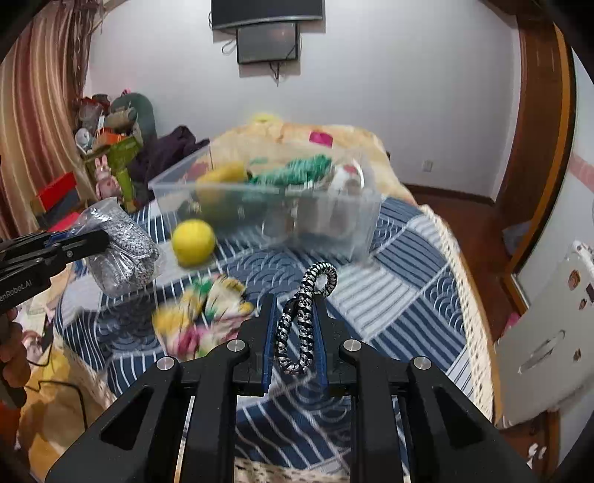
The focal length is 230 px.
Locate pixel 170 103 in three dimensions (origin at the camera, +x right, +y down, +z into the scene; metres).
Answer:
(-0.905, -1.093, 1.315)

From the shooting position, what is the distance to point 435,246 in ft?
0.777

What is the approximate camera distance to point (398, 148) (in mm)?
1465

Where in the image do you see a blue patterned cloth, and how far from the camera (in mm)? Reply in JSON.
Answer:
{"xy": [408, 282], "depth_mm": 203}

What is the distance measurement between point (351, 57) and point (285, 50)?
0.428 m

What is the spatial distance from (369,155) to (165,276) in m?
0.743

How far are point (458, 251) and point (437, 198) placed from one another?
1735 millimetres

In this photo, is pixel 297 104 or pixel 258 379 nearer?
pixel 258 379

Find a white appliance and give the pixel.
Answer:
[550,334]

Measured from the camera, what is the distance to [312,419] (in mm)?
117

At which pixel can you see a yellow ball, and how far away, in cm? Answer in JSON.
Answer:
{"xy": [193, 242], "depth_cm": 21.2}

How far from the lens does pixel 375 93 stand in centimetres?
122.1

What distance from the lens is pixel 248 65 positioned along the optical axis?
116.0 cm

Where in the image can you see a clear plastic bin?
[356,227]

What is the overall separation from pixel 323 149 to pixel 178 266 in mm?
625

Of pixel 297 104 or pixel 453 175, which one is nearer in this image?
pixel 297 104

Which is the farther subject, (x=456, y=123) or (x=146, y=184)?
(x=456, y=123)

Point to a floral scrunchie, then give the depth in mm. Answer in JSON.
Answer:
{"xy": [201, 316], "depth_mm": 159}

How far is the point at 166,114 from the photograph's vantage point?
54.17 inches

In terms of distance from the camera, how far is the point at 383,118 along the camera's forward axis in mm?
1335

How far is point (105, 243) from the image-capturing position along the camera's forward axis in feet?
0.445

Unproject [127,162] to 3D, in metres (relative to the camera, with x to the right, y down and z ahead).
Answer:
(-1.172, -0.609, 1.261)
